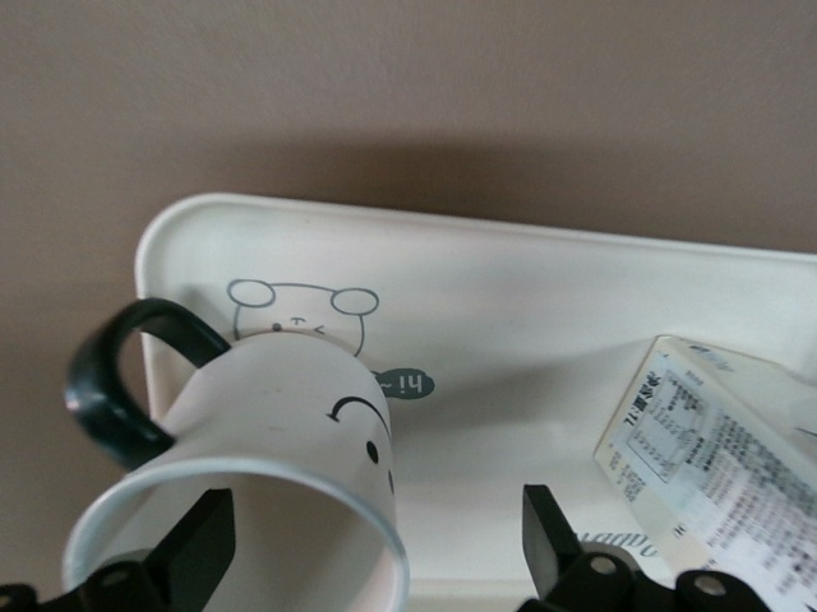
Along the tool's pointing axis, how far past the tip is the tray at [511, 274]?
0.048 m
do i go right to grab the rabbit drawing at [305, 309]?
no
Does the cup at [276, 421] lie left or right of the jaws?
left
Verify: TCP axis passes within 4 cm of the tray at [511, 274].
no
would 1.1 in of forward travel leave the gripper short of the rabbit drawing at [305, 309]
yes
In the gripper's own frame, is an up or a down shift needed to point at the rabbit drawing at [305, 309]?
up
